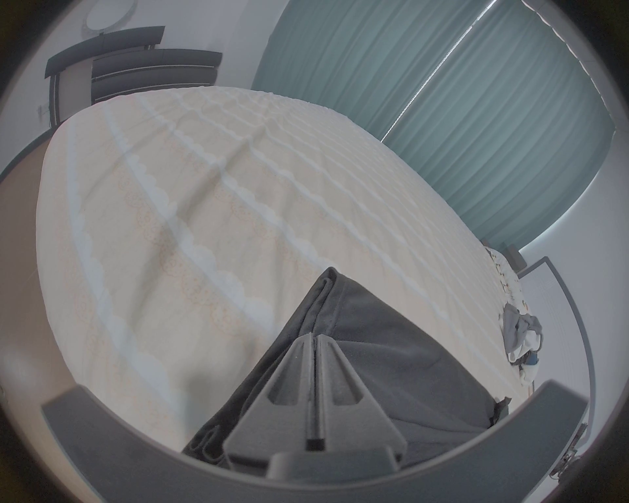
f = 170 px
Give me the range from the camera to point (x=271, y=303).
Approx. 120 mm.
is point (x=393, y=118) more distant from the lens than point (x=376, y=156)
Yes.
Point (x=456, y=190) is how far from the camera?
Approx. 1156 mm.
